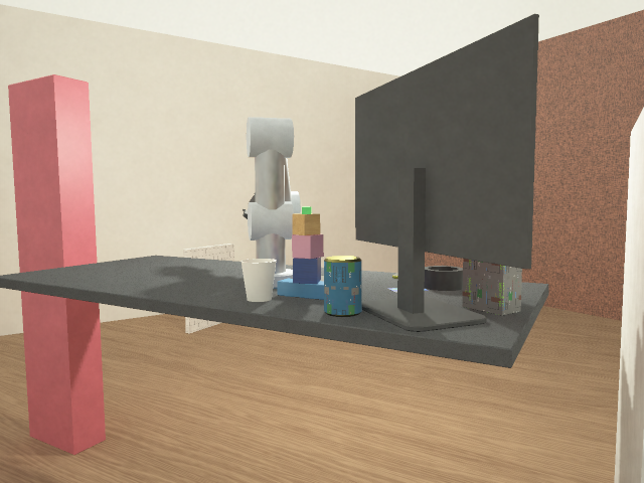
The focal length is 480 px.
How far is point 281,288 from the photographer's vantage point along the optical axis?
112.0 cm

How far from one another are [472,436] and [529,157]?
1765 millimetres

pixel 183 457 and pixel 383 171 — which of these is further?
pixel 183 457

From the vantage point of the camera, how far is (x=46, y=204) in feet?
6.25

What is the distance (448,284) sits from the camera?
45.84 inches

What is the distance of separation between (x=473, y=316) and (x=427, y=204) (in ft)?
0.72

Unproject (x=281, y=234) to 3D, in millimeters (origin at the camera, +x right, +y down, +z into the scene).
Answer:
(-105, -17, 1233)

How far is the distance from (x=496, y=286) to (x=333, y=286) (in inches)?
12.37

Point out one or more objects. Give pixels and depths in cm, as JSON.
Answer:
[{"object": "cube", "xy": [306, 271], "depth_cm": 108.4}, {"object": "block", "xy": [306, 224], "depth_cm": 107.5}]

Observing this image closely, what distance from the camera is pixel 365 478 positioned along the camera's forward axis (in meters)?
1.77

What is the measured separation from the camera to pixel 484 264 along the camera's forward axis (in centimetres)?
94.0

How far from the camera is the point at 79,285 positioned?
1283 mm

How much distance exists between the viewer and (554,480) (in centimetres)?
175.1

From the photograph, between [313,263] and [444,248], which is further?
[313,263]

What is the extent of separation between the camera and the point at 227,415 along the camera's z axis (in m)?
2.31

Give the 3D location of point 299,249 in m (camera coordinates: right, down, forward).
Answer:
(-0.052, 0.017, 1.092)

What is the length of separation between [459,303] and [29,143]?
1.81 m

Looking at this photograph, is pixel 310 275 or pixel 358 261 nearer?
pixel 358 261
